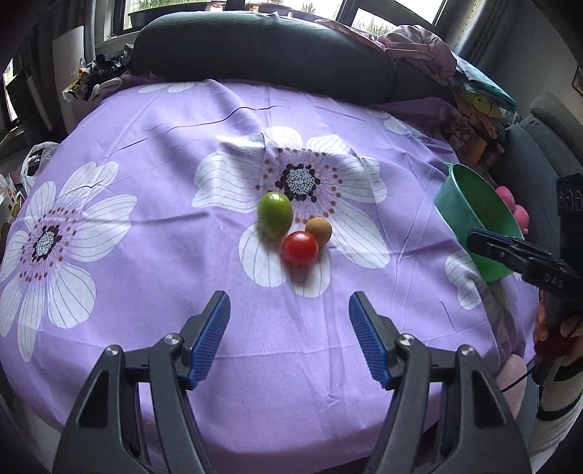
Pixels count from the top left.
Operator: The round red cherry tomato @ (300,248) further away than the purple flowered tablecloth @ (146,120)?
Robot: no
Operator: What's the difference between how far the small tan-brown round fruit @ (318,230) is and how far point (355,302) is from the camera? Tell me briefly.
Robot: About 97 mm.
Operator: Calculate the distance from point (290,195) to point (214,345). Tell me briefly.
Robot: Roughly 178 mm.
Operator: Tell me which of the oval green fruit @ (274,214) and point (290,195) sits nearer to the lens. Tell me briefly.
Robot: the oval green fruit @ (274,214)
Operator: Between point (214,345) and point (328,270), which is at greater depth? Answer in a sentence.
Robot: Point (328,270) is further.
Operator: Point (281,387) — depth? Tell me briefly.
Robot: Estimated at 114 mm.
